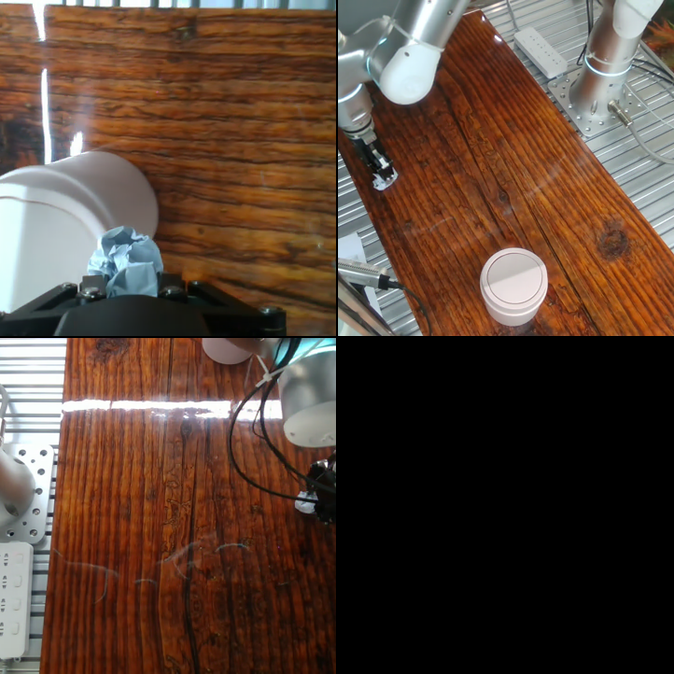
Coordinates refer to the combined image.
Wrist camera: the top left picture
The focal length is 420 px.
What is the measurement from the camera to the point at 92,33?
42.7cm

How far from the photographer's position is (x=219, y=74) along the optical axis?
0.406m

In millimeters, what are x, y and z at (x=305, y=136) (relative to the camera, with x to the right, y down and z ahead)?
(126, -29, 398)

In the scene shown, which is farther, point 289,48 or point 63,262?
point 289,48

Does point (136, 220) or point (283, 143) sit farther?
point (283, 143)

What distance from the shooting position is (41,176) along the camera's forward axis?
0.309 metres

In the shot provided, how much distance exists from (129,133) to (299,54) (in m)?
0.177

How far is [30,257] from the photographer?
30.4 cm

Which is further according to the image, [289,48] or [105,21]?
[105,21]

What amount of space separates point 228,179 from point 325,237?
10.5 centimetres

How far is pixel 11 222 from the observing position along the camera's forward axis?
0.298 metres

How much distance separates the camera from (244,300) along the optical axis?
0.438 m

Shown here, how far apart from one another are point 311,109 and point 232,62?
0.083m

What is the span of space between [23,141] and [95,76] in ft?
0.372

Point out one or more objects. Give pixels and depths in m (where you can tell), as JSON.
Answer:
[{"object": "trash can", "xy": [40, 243], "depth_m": 0.303}, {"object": "garbage", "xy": [125, 262]}]

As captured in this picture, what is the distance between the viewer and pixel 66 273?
0.310 metres

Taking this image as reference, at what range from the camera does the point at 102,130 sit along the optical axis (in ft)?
1.453

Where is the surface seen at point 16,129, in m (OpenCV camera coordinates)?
(-0.171, -0.044, 0.465)
